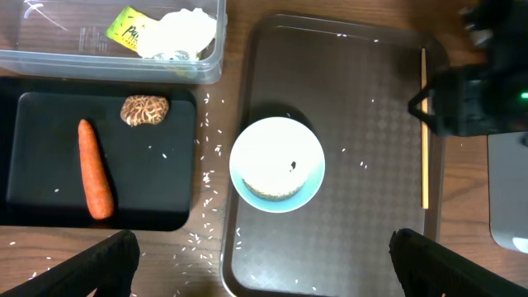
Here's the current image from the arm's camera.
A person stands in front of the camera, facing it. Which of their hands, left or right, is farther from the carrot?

left

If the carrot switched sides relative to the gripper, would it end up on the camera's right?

yes

